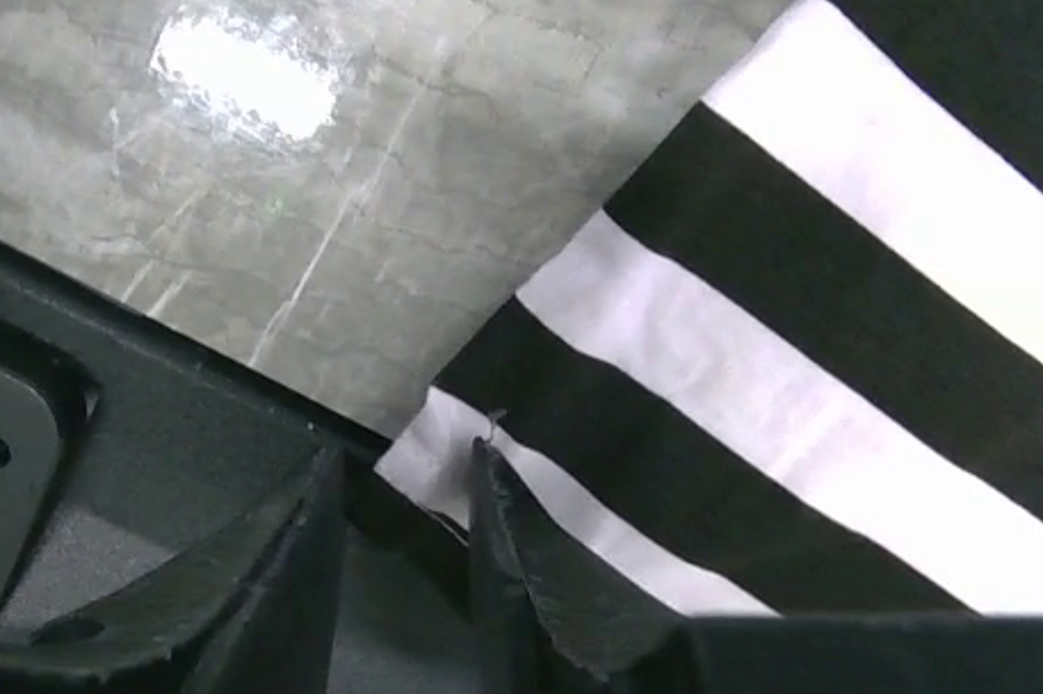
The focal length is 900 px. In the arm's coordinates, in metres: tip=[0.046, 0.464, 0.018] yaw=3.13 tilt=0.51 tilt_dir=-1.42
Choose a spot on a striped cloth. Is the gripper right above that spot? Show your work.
Striped cloth: at (834, 364)
Spot straight below the gripper: (405, 470)
Error right in the picture: about 0.068 m
Error up in the picture: about 0.020 m
Picture right, in the arm's axes = (cos(yaw), sin(yaw)) = (cos(3.13), sin(3.13)) = (-1.000, 0.012)
Picture up, in the arm's axes = (-sin(yaw), cos(yaw)) = (-0.012, -1.000)
Move = error right * picture right + error up * picture up = 0.068 * (-1.000, 0.012) + 0.020 * (-0.012, -1.000) = (-0.068, -0.019) m
Goal = tip + move = (0.046, 0.464) + (-0.068, -0.019) = (-0.022, 0.445) m
Distance to move = sqrt((-0.068)^2 + (-0.019)^2) = 0.071 m
Lined up (within 0.02 m)? 0.071 >= 0.02, so no
